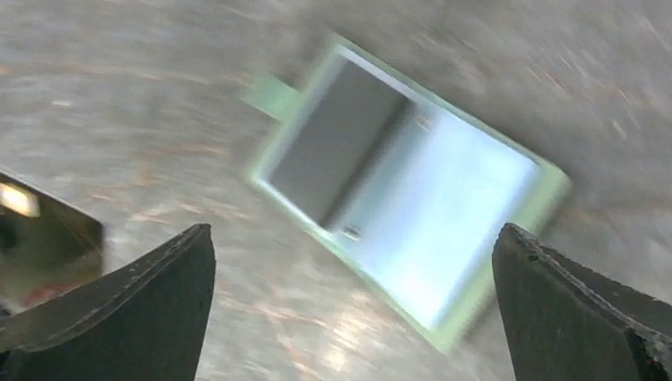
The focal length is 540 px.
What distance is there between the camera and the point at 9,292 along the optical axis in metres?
0.183

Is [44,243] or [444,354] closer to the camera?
[44,243]

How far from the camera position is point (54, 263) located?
17.2 cm

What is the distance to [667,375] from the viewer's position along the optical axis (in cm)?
6.4

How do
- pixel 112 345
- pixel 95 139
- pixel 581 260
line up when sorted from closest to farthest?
1. pixel 112 345
2. pixel 581 260
3. pixel 95 139

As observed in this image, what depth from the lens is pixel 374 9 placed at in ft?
1.016

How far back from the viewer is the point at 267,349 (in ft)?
1.054

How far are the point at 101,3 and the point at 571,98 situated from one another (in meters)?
0.344

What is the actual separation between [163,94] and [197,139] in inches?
1.81

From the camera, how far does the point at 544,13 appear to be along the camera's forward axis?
10.54 inches

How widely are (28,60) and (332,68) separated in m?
0.278

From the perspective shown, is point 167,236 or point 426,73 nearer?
point 426,73

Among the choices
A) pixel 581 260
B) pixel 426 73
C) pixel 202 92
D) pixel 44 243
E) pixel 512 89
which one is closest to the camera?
pixel 44 243

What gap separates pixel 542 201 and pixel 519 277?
0.436ft

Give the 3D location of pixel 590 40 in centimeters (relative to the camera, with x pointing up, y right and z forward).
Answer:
(7.3, 12.5, 25.7)

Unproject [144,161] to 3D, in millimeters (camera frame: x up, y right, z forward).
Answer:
(20, -131, 377)

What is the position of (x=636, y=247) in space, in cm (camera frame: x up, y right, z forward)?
(-2.6, 13.8, 24.1)

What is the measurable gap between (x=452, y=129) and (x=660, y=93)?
0.318 feet

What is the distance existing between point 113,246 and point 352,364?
19.2 centimetres

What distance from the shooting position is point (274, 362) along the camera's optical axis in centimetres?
31.8

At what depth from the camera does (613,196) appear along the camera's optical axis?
0.247m

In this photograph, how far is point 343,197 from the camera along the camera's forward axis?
0.298m
